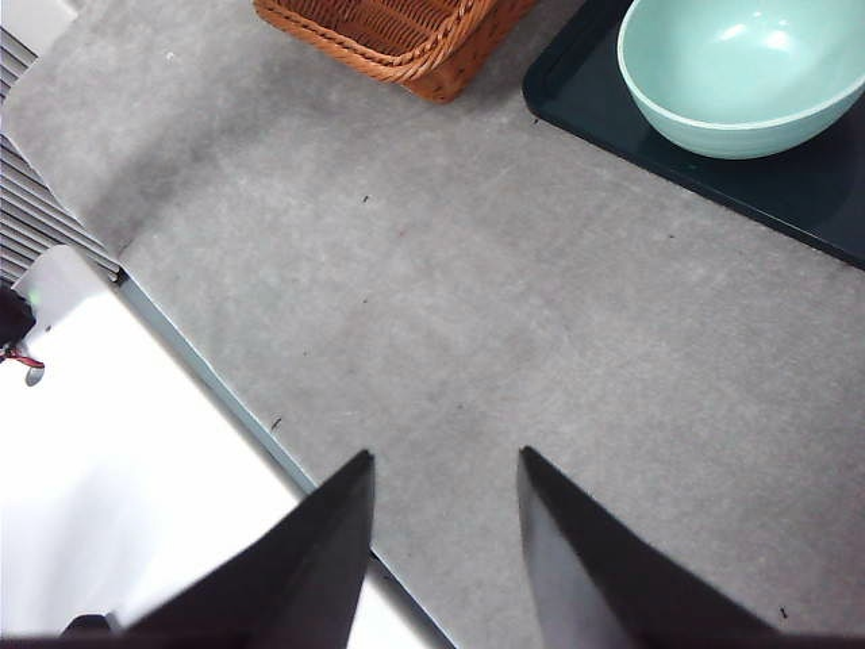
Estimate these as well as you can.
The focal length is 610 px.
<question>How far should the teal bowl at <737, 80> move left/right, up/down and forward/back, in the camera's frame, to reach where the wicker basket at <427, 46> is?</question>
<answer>left 0.173 meters, up 0.024 meters, forward 0.011 meters</answer>
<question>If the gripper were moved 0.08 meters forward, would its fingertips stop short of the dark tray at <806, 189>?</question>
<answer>yes</answer>
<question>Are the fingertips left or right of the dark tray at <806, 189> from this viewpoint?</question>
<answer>left</answer>
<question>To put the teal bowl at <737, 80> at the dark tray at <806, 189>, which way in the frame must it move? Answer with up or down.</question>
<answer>down</answer>
